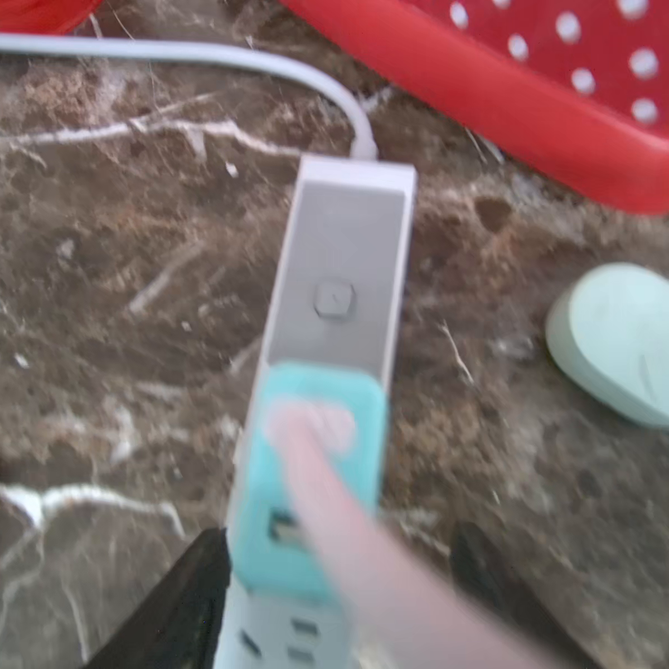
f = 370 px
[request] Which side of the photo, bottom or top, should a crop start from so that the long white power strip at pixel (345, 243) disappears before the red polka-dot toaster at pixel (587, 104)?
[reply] bottom
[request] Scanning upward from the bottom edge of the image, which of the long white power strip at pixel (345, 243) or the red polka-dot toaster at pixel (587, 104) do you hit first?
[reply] the long white power strip
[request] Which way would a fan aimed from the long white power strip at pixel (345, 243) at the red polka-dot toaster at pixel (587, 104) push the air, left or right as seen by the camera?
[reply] right
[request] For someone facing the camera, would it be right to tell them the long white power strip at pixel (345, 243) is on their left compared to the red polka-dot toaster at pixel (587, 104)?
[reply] no
